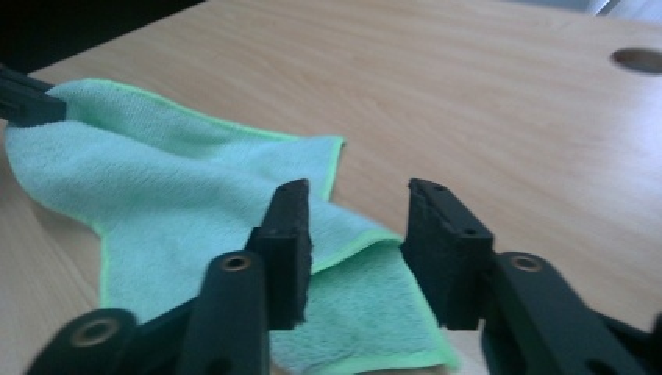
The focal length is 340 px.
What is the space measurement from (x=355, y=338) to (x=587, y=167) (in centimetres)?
19.0

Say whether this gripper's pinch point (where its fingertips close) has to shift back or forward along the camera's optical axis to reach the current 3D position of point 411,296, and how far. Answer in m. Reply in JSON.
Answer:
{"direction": "forward", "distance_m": 0.061}

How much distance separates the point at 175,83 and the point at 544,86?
355 mm

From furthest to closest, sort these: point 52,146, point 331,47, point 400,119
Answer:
point 331,47 > point 400,119 > point 52,146

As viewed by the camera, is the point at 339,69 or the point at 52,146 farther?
the point at 339,69

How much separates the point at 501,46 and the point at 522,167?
0.179m

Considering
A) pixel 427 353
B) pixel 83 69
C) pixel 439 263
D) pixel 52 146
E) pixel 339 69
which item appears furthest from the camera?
pixel 83 69

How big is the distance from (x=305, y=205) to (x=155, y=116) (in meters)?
0.207

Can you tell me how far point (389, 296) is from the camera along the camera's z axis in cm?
17.5

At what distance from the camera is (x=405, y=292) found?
175 millimetres

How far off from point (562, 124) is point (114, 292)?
1.064 feet

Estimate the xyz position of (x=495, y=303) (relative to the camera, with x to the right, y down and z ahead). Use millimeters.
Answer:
(34, 24, 69)

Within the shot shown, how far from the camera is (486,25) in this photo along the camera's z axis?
376 millimetres

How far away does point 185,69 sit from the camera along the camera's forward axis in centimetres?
37.9

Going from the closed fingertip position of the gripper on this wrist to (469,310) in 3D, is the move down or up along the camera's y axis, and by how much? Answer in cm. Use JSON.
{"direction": "down", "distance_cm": 1.9}

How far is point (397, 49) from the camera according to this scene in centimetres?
36.0

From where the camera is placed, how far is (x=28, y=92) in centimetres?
20.7

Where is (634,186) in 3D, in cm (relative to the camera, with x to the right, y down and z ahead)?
(18.9, -0.1, 20.8)

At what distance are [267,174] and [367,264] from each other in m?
0.103

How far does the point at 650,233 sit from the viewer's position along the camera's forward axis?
0.186m

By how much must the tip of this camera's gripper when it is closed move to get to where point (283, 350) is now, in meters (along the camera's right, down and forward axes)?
(-0.031, 0.070, 0.050)

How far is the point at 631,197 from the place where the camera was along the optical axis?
203 millimetres

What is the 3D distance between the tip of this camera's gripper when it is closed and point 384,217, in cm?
10.3

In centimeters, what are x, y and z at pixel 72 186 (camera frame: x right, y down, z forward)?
(-16.1, -0.1, 21.1)

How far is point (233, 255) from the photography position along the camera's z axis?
0.072 m

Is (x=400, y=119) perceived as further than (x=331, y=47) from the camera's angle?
No
